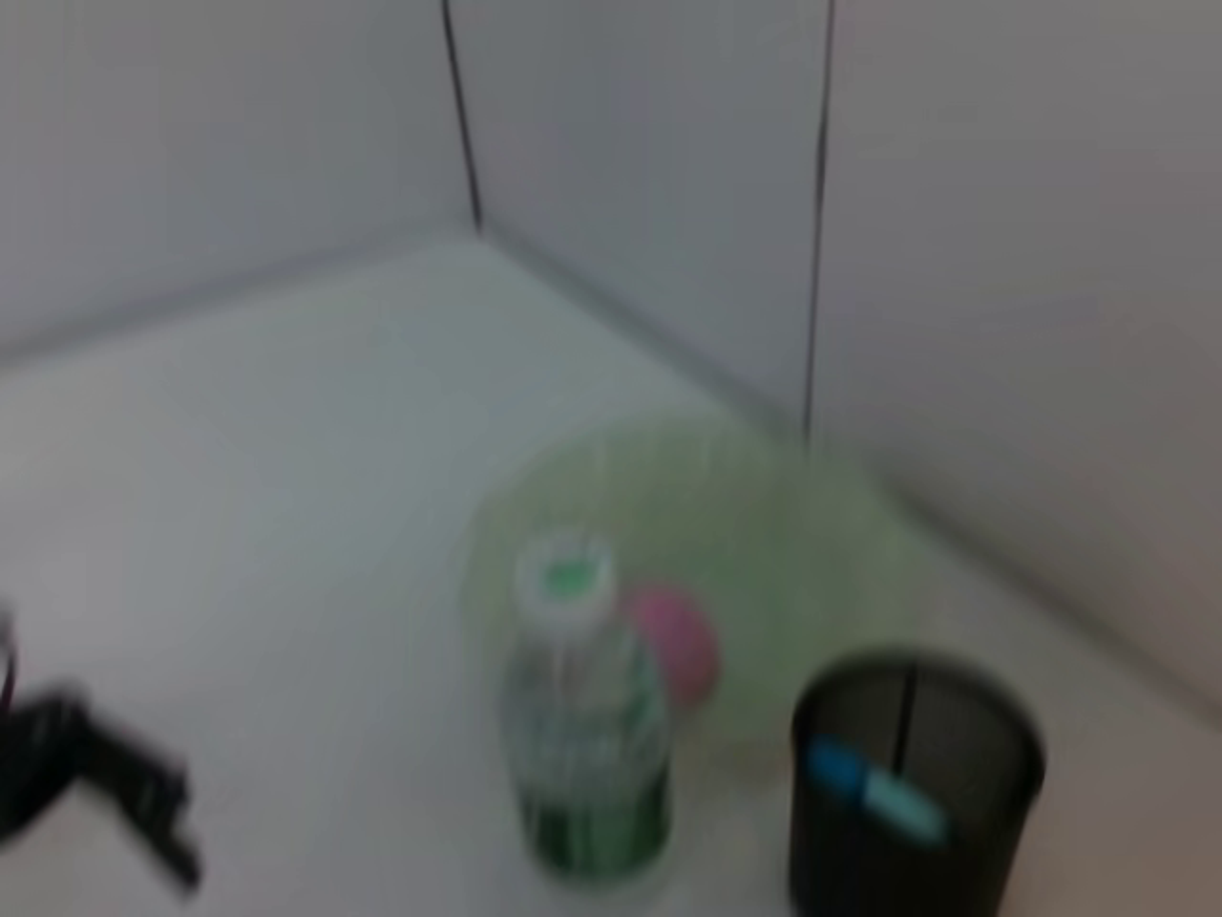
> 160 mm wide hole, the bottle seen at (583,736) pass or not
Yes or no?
yes
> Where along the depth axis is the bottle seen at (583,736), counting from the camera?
Depth: 395 mm.
